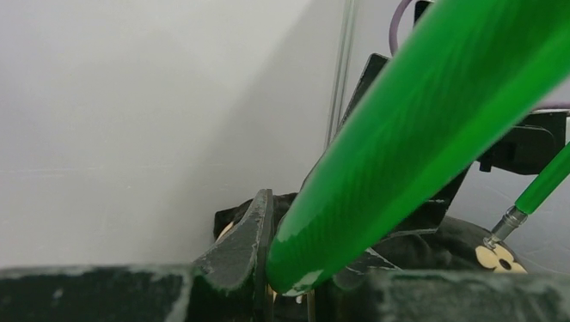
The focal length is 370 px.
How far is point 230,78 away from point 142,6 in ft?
0.782

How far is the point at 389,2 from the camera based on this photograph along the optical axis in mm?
995

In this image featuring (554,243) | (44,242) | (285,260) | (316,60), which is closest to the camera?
(285,260)

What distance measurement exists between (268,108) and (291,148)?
0.144 meters

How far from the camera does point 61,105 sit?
0.624 meters

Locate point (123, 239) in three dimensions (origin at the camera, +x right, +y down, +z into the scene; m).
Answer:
(-0.318, 0.153, 0.744)

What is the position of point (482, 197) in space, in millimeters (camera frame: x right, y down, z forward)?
(453, 82, 835)

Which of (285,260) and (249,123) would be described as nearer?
(285,260)

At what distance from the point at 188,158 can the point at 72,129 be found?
0.235 m

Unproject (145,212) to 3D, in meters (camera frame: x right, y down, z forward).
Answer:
(-0.283, 0.104, 0.767)

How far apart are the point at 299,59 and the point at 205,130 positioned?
0.336 m

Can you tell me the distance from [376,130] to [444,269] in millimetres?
629

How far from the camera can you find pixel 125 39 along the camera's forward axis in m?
0.674

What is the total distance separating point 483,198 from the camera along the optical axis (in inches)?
32.78

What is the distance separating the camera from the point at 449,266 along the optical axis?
60.7cm

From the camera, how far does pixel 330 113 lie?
1.117m

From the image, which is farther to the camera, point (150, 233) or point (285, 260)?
point (150, 233)

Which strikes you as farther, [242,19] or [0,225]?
[242,19]

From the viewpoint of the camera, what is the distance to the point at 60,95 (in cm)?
62.1

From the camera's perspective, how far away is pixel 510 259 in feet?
2.079

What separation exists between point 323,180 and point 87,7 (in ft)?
2.298

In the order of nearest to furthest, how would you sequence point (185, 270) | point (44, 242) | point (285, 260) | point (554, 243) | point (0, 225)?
1. point (185, 270)
2. point (285, 260)
3. point (0, 225)
4. point (44, 242)
5. point (554, 243)

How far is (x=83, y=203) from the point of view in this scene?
2.228ft
